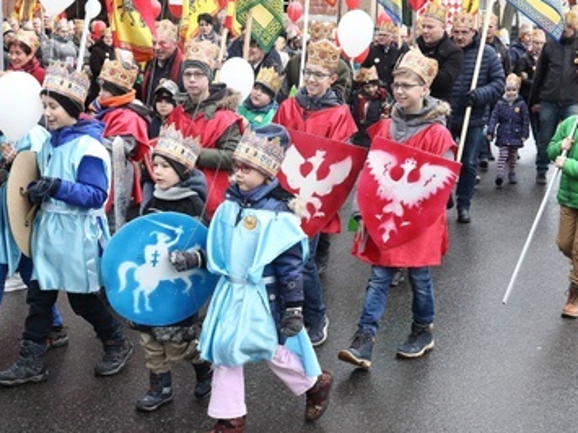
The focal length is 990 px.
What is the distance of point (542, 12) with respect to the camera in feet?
24.9

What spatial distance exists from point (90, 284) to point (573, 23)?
763 cm

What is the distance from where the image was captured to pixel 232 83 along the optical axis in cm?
638

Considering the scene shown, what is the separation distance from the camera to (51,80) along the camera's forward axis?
499 centimetres

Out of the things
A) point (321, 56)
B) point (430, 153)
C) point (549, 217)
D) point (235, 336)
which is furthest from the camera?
point (549, 217)

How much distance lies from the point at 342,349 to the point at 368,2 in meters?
45.4

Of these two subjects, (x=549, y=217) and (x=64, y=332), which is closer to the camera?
(x=64, y=332)

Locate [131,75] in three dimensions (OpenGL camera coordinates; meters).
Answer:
(-0.98, 0.87, -6.13)

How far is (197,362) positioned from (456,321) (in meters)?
2.23

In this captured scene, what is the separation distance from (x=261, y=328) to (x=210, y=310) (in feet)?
0.90

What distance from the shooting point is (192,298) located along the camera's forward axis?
479 cm

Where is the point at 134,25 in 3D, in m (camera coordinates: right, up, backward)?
(-1.24, 1.53, -7.90)

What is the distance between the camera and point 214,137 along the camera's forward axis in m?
6.18

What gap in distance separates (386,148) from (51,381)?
229cm

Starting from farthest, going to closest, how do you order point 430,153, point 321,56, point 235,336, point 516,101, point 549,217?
point 516,101 > point 549,217 > point 321,56 > point 430,153 > point 235,336

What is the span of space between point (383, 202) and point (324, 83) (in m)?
1.25

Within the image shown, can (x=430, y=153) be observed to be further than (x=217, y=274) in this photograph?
Yes

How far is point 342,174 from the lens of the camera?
6.07 m

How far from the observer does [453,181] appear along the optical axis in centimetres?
557

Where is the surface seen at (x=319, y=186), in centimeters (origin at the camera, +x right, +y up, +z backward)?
(19, 18, -609)

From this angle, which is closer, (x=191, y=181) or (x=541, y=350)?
(x=191, y=181)

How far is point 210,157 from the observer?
601 cm

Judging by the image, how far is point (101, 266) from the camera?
4744 mm
